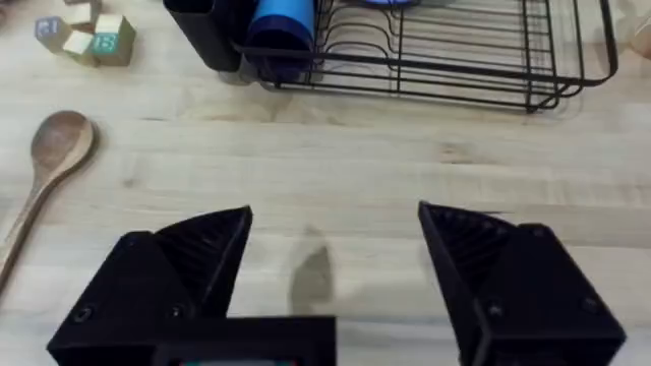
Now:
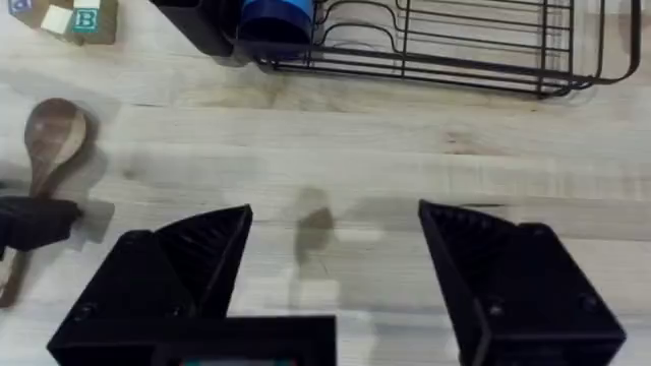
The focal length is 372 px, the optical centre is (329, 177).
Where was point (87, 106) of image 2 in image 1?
[96, 119]
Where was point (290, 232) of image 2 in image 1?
[289, 239]
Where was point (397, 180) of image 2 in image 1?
[396, 188]
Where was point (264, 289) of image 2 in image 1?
[261, 299]
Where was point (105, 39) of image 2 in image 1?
[120, 60]
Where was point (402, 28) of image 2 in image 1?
[396, 50]
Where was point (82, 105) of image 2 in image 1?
[91, 118]
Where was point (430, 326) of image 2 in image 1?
[436, 339]
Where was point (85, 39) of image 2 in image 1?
[101, 61]
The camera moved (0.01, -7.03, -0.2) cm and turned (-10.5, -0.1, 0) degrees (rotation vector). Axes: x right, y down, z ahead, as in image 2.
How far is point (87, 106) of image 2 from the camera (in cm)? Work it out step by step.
In image 1: (96, 119)
Lens distortion: small
Without the rotation = (96, 119) rotated by (10.5, 0.1, 0) degrees = (86, 46)
Parallax in y = 46 − 106 = -60 px
Pixels from centre = 46 − 177 = -131 px
Depth = (focal length × move down − pixels from centre × move ahead) / parallax = (372 × (-7.03) − (-131) × (-0.2)) / (-60) = (-2615.16 − 26.2) / (-60) = -2641.36 / (-60) = 44.0 cm
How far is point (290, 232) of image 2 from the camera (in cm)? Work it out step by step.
In image 1: (289, 239)
Lens distortion: small
Without the rotation = (289, 239) rotated by (10.5, 0.1, 0) degrees = (290, 170)
Parallax in y = 170 − 232 = -62 px
Pixels from centre = 170 − 177 = -7 px
Depth = (focal length × move down − pixels from centre × move ahead) / parallax = (372 × (-7.03) − (-7) × (-0.2)) / (-62) = (-2615.16 − 1.4) / (-62) = -2616.56 / (-62) = 42.2 cm
